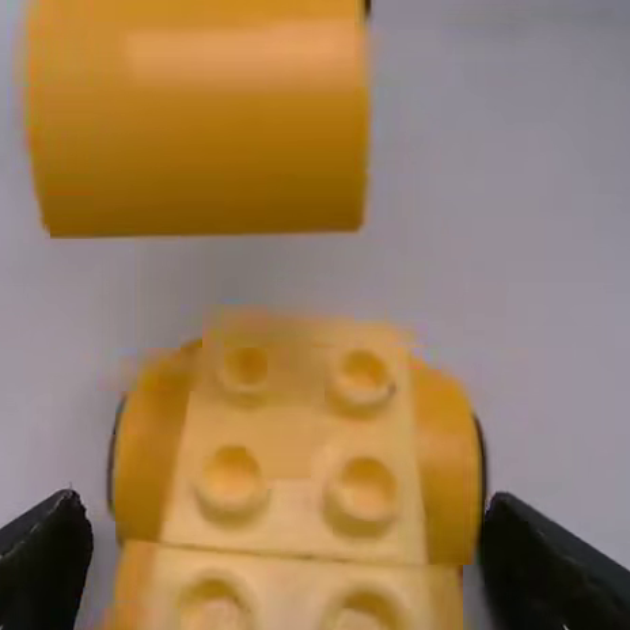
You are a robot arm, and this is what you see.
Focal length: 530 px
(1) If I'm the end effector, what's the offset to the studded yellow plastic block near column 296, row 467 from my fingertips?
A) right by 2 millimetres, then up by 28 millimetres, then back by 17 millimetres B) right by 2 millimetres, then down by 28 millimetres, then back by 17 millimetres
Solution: A)
